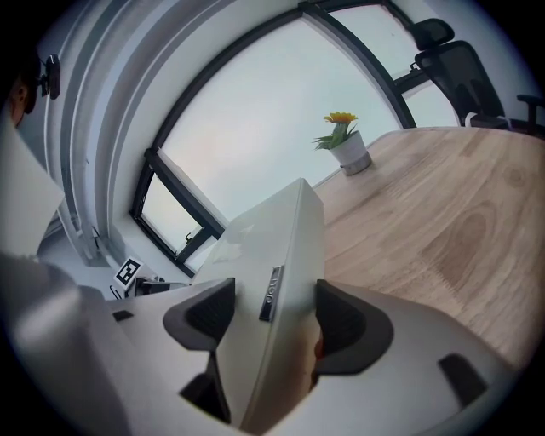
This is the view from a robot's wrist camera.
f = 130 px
1. Distance of point [202, 146] from the lens? Roughly is fine.
About 82 cm.
2. I'd like the distance from the camera to point [203, 288]. Roughly is fine.
About 7 cm.
3. Which is the more faraway one, point [216, 202] or point [180, 275]?
Point [180, 275].
